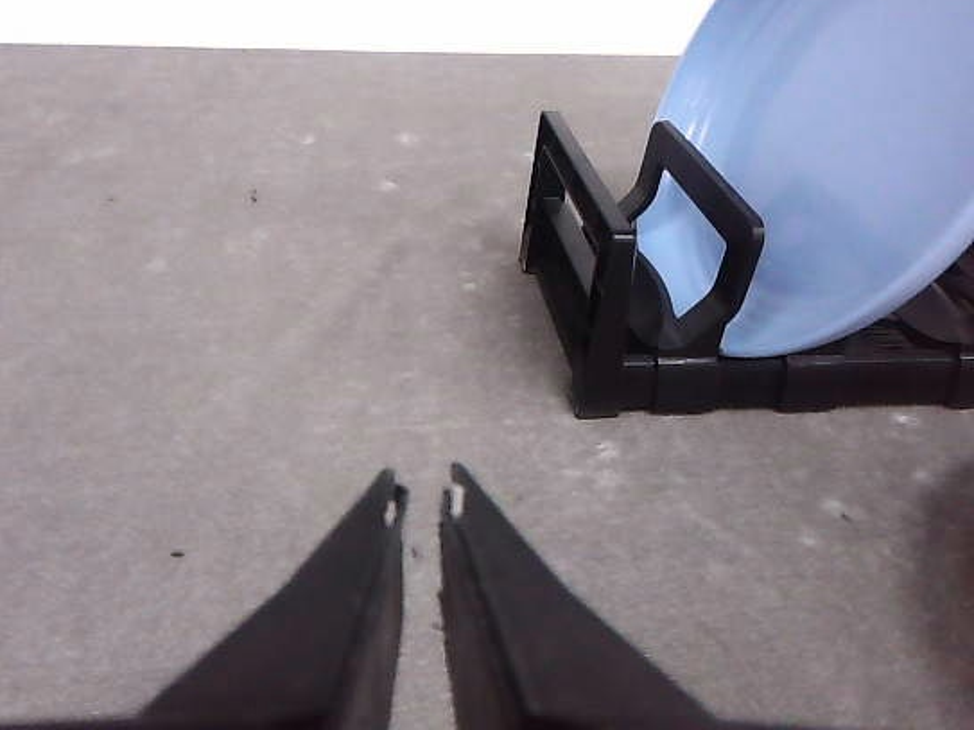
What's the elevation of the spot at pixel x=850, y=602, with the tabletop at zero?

0 cm.

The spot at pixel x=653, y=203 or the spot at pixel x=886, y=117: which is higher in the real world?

The spot at pixel x=886, y=117.

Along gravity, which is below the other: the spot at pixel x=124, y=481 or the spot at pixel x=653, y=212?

The spot at pixel x=124, y=481.

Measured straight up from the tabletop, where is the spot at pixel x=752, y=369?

2 cm.

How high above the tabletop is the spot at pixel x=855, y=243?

7 cm.

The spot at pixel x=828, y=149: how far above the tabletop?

9 cm.

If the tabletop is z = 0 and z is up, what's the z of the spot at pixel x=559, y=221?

4 cm.

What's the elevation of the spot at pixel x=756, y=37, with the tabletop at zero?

11 cm.

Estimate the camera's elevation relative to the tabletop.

21 cm.

